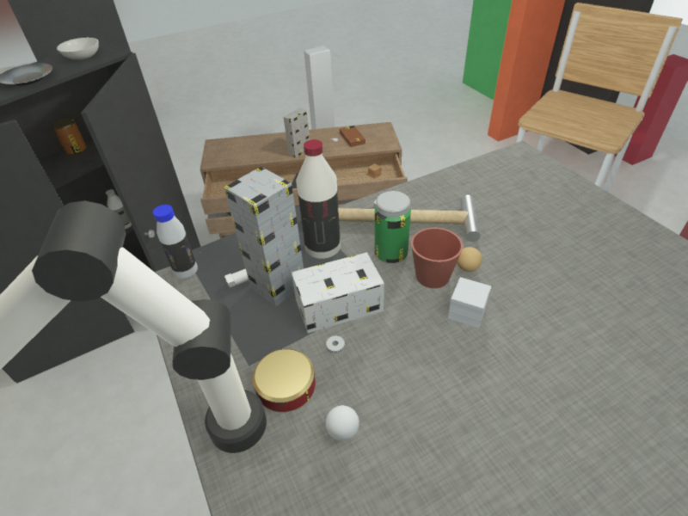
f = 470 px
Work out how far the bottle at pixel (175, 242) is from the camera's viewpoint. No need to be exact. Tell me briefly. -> Maybe 0.79 m.
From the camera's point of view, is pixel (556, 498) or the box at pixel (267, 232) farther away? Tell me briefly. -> Farther: the box at pixel (267, 232)
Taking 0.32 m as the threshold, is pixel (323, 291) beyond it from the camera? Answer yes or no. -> yes
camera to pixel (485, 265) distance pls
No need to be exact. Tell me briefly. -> Somewhere near 0.83 m.
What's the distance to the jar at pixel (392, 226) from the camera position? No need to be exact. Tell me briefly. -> Approximately 0.78 m.
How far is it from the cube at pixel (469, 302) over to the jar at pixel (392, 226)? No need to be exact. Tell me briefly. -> Roughly 0.17 m.
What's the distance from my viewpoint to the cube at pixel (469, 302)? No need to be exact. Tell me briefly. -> Close to 0.71 m.
